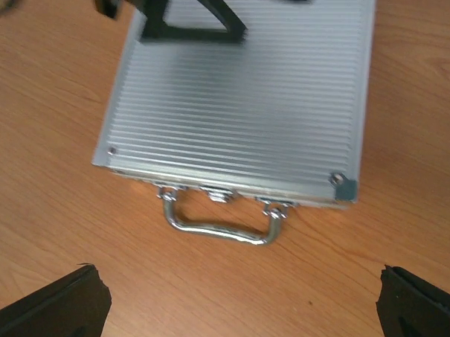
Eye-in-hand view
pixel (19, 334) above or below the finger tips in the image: below
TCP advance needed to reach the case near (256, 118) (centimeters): 14.4
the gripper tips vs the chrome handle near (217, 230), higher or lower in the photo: lower
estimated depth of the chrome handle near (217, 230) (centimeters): 25.8
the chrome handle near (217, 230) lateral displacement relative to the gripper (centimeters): left: 2.2
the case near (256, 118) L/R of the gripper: right
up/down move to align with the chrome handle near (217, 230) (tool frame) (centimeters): down: 8.2
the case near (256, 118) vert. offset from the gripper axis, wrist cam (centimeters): up: 1.7
